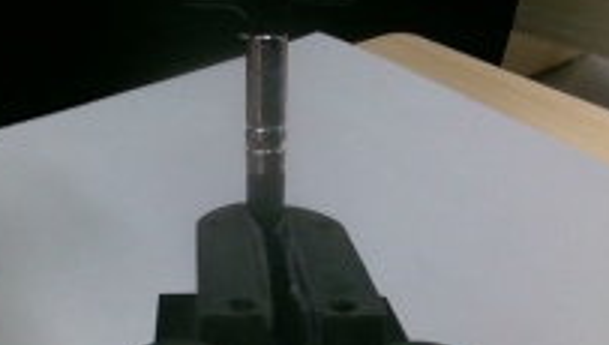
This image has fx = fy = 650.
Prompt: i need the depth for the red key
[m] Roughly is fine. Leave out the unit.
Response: No red key in this image.

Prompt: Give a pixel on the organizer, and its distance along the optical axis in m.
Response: Not in frame.

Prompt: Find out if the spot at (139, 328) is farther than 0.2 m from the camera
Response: Yes.

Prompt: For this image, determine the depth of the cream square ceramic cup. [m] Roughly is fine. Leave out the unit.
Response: No cream square ceramic cup in view.

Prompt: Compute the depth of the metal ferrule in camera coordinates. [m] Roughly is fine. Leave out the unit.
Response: 0.10

